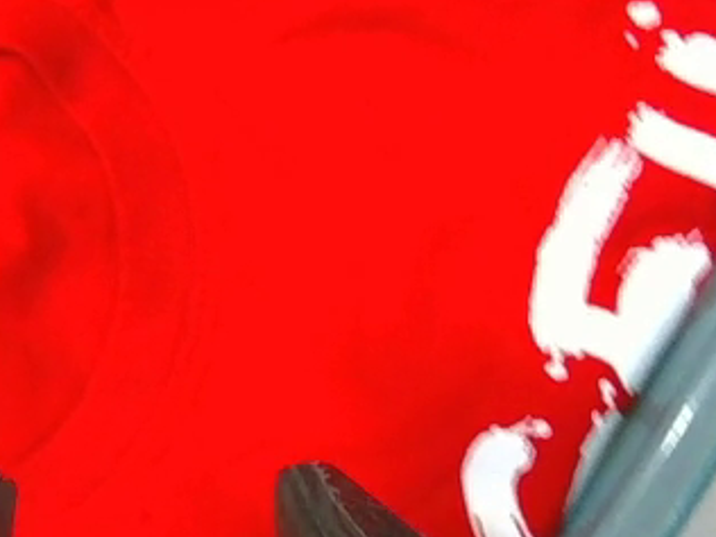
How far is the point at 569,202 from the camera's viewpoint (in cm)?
23.0

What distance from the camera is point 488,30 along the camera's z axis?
0.241 m

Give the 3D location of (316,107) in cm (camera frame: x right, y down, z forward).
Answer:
(-1.1, -3.9, 24.9)

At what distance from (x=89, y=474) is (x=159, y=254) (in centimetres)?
6.0

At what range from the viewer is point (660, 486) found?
0.681ft

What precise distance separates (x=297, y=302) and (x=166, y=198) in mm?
44

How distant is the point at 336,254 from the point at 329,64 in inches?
1.85

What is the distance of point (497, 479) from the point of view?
21.9 cm

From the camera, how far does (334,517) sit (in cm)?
11.2

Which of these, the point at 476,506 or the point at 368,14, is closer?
the point at 476,506

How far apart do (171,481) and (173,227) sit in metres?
0.065

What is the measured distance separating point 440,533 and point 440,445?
20 mm

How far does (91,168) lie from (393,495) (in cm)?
11.3

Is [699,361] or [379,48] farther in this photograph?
[379,48]

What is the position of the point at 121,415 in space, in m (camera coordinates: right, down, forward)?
(-0.061, 0.038, 0.247)

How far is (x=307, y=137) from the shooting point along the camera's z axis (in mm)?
249

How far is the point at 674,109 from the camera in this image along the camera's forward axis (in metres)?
0.229

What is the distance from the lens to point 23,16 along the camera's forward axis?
0.842 ft

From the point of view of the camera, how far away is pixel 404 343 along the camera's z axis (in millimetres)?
235

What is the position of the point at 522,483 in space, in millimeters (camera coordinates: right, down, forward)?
(34, 46, 218)

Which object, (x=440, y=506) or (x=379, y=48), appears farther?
(x=379, y=48)
